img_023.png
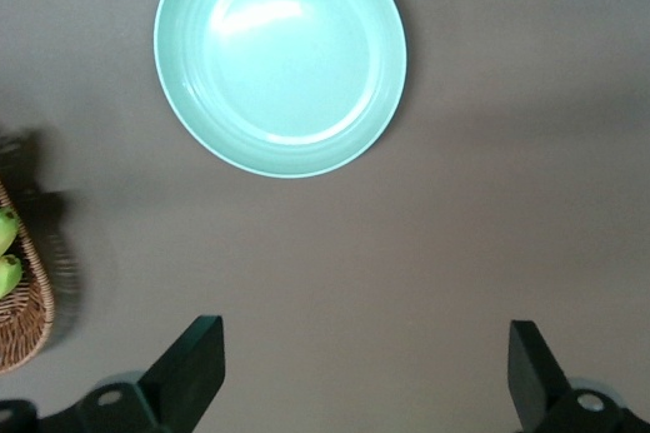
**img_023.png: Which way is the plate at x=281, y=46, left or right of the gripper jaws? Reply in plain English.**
With the gripper as reference, the plate at x=281, y=46 sits to the left.

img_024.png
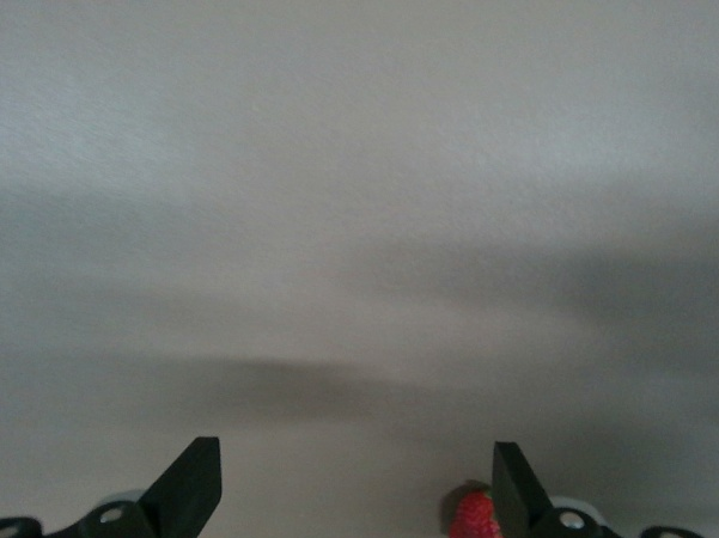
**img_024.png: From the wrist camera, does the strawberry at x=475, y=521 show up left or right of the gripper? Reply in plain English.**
To bring the tool in line with the strawberry at x=475, y=521, nudge it right.

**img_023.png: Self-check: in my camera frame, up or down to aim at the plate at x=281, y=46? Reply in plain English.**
For pointing at the plate at x=281, y=46, the required shift in the wrist image is up.

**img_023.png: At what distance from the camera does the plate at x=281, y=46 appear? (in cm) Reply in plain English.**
Along the camera's viewing axis, the plate at x=281, y=46 is 40.0 cm out.

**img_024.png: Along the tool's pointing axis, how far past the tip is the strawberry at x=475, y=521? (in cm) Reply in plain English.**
The approach-axis offset between the TCP and the strawberry at x=475, y=521 is 6.6 cm.

